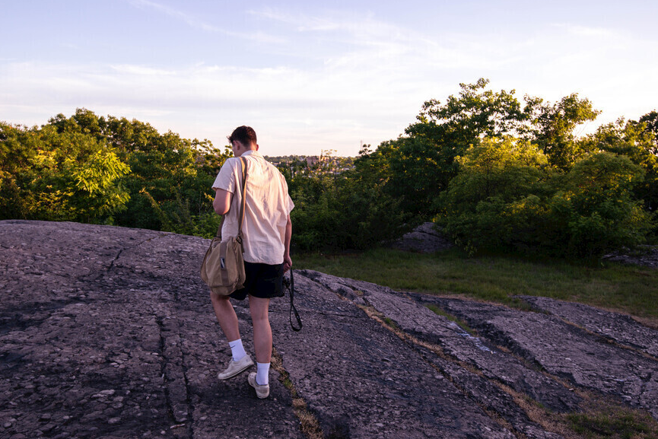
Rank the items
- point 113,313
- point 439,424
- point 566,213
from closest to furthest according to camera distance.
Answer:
point 439,424
point 113,313
point 566,213

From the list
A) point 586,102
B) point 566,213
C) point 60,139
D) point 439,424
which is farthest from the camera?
point 586,102

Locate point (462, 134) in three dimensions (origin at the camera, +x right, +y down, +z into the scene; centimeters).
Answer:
(566, -363, 1933)

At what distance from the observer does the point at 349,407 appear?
3.49 m

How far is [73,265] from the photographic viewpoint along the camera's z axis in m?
5.64

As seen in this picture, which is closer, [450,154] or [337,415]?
[337,415]

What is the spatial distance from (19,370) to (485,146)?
44.8ft

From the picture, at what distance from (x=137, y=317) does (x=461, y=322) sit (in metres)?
4.45

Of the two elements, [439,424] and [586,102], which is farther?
[586,102]

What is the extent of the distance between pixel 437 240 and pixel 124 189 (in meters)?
10.3

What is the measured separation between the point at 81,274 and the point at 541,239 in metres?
11.8

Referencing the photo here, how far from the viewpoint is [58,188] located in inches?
429

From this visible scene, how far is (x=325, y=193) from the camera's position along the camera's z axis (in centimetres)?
1397

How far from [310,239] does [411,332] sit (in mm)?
7613

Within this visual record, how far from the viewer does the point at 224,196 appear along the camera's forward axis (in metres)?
2.94

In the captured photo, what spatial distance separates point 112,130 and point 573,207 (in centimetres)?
3916

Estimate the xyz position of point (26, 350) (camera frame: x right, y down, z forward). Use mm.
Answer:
(-2354, 1017, 3365)

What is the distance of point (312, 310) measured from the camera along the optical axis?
5646 mm

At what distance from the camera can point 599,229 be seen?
11719 mm

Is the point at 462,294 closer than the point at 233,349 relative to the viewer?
No

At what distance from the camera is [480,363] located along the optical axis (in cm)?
493

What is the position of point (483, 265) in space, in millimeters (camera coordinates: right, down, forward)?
(4164, 1235, 12280)

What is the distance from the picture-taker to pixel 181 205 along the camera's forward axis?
42.6 feet
